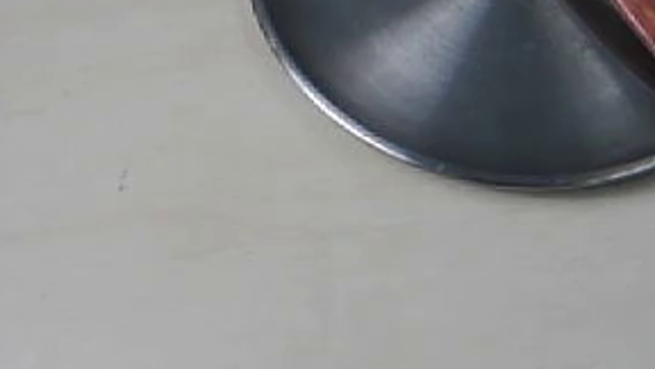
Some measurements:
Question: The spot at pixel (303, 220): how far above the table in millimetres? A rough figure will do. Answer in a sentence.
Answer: Measured up from the table, the spot at pixel (303, 220) is at 0 mm.

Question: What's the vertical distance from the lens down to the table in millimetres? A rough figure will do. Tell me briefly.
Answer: The camera is 356 mm above the table.

